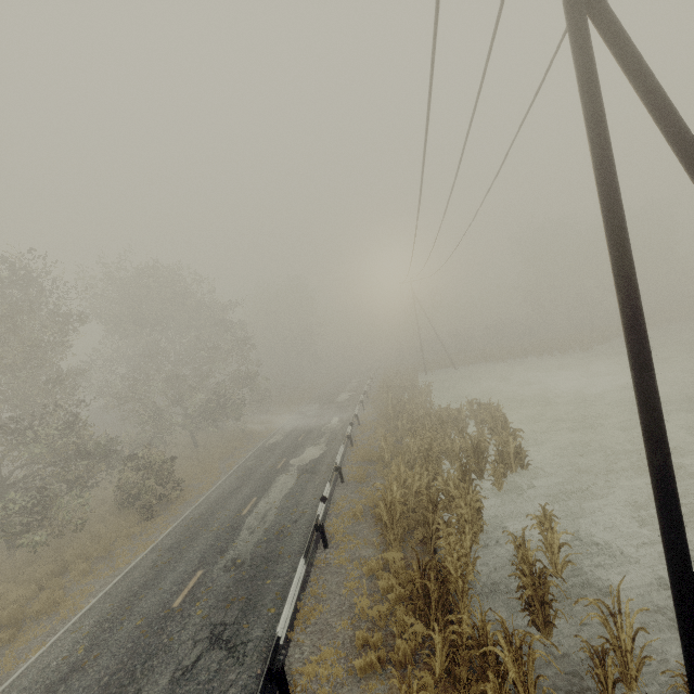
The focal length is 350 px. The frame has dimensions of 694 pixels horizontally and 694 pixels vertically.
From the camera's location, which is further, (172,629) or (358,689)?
(172,629)

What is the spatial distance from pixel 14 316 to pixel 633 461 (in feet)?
92.4

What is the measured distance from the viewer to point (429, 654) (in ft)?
22.0

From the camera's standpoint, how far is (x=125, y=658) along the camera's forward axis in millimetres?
8555

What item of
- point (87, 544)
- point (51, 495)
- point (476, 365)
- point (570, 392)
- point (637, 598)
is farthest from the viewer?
point (476, 365)

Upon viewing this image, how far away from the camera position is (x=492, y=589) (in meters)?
8.80

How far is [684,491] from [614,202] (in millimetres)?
11715

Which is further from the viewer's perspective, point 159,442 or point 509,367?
point 509,367

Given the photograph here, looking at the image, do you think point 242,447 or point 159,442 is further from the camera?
point 242,447

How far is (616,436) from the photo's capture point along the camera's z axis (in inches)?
630

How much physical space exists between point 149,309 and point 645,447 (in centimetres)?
2850

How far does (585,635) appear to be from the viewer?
714 cm

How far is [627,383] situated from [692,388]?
3.80 m

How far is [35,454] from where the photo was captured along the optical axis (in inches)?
605

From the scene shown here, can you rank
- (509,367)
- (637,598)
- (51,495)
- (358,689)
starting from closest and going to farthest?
(358,689) → (637,598) → (51,495) → (509,367)

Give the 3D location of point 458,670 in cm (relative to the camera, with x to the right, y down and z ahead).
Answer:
(212, 617, 662)

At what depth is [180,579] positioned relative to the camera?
1135 cm

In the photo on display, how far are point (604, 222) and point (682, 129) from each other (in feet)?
4.36

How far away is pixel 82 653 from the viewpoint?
912 cm
